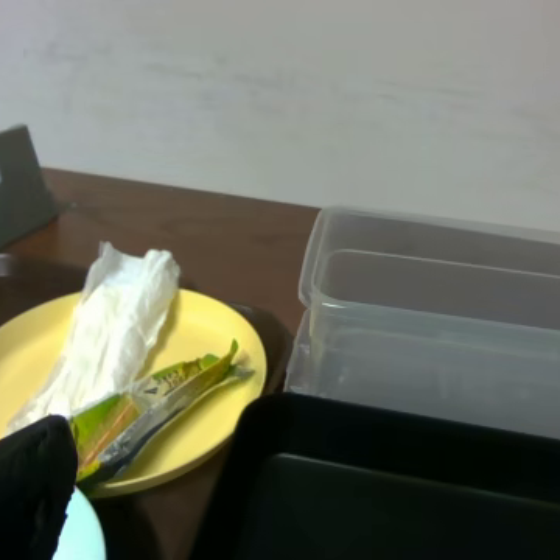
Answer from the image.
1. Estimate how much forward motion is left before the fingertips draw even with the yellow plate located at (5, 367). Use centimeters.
Roughly 19.8 centimeters.
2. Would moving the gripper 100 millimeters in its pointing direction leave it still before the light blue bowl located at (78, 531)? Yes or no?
No.
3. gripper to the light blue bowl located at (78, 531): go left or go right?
Left.
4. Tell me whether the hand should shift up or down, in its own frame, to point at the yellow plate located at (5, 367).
Down.
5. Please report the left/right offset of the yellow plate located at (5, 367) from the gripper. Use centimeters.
Left 20.4 centimeters.
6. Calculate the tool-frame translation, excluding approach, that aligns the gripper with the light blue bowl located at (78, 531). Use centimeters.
Left 9.7 centimeters, then down 10.7 centimeters.
